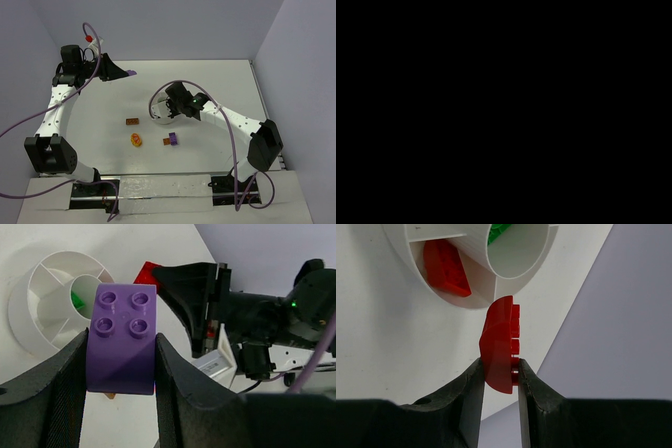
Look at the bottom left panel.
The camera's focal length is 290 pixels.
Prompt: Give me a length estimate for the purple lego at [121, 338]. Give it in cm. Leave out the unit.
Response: 5.6

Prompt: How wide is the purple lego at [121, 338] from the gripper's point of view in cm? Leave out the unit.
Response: 3.1

